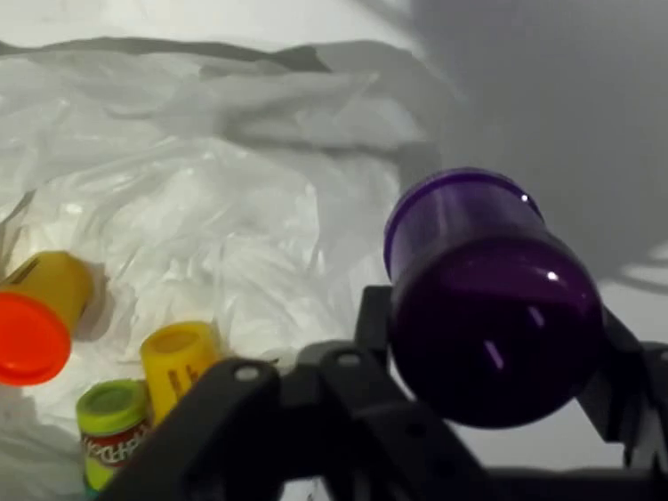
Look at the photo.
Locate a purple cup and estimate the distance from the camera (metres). column 497, row 322, 0.129 m
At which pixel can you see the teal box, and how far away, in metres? This image doesn't seem to have a teal box in it.
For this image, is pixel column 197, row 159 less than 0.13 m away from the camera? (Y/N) N.
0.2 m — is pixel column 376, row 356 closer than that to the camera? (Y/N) Y.
